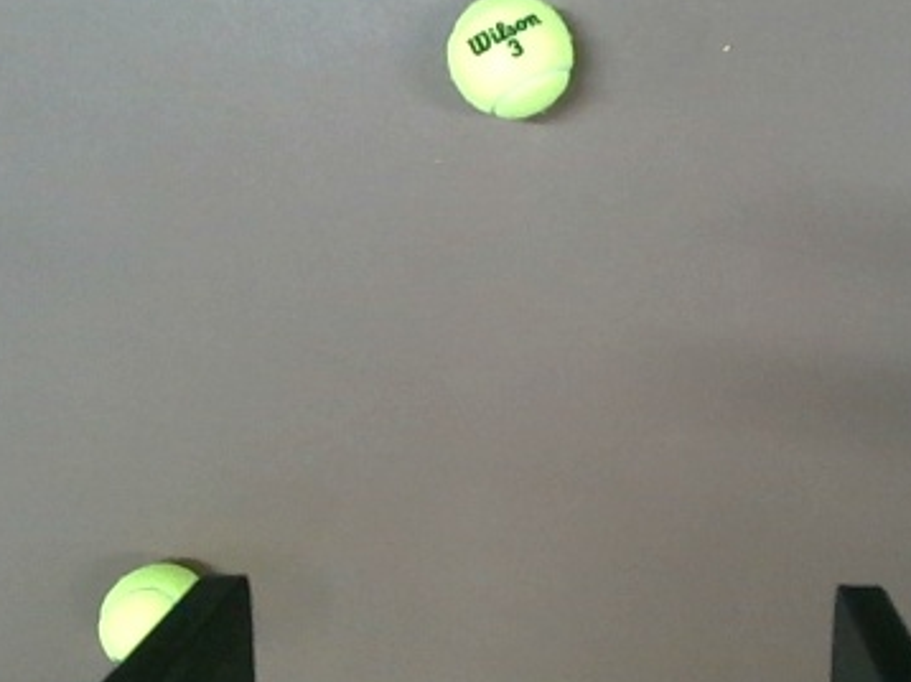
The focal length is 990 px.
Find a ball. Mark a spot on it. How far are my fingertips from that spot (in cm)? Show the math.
Where the fingertips would meet: pixel (544, 640), depth: about 16.4 cm
Ball: pixel (510, 52), depth: about 52.1 cm
Forward = object depth - fingertip depth = 52.1 - 16.4 = 35.7 cm
Right of the fingertips: about -4.0 cm
Down from the fingertips: about -17.6 cm
Straight-line distance = sqrt(forward^2 + right^2 + down^2) = sqrt(35.7^2 + (-4.0)^2 + (-17.6)^2) = 40.0 cm
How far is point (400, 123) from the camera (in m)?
0.593
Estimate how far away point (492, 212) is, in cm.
60.1
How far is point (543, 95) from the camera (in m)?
0.537
